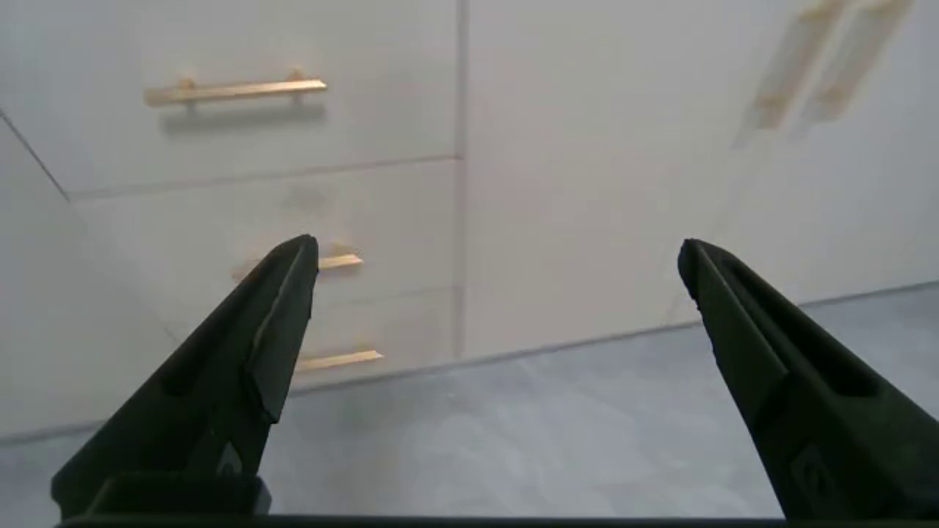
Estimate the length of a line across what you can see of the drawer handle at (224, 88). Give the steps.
True size ≈ 16.1 cm
Endpoints: (144, 95), (321, 80)
Size in pixels = √((321 − 144)² + (95 − 80)²) = 178 px
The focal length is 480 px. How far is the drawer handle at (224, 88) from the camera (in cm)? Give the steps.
Depth = focal length × true size ÷ size in pixels = 480 × 16.1 ÷ 178 = 43.4 cm
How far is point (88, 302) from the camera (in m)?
0.609
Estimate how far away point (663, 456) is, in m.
0.878
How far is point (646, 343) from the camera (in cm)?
102.9
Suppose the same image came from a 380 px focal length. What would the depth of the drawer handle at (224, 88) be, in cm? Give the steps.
Depth = focal length × true size ÷ size in pixels = 380 × 16.1 ÷ 178 = 34.4 cm
